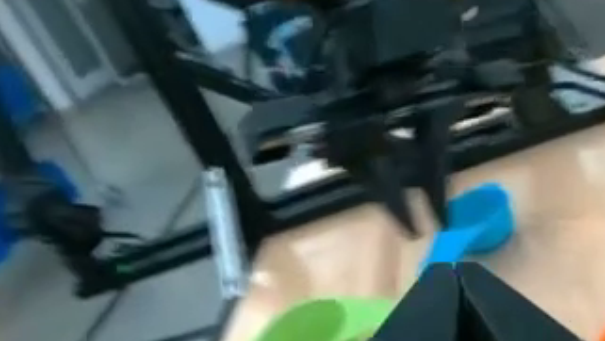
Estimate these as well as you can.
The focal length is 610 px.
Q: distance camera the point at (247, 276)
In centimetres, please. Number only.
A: 69
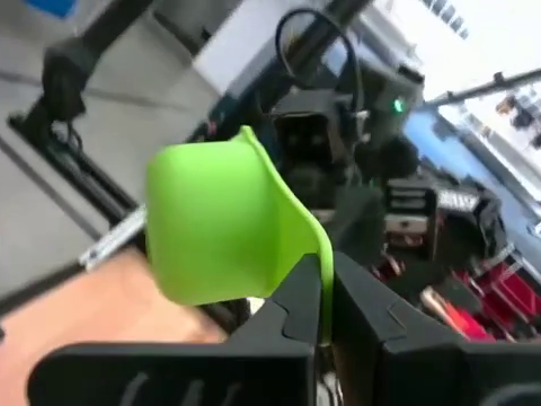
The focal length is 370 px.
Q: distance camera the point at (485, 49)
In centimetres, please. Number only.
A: 332
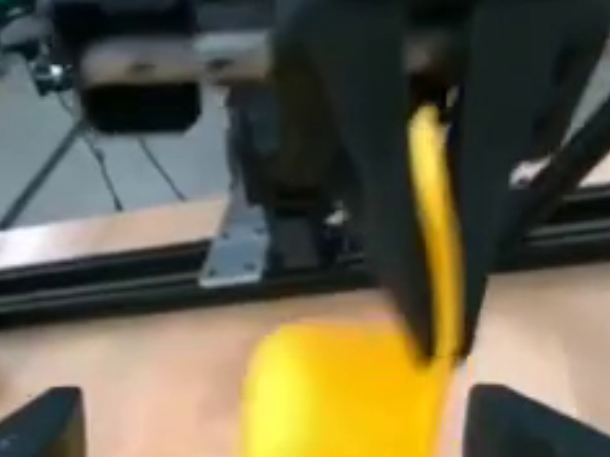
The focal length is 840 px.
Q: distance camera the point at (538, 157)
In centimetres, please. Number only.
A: 22
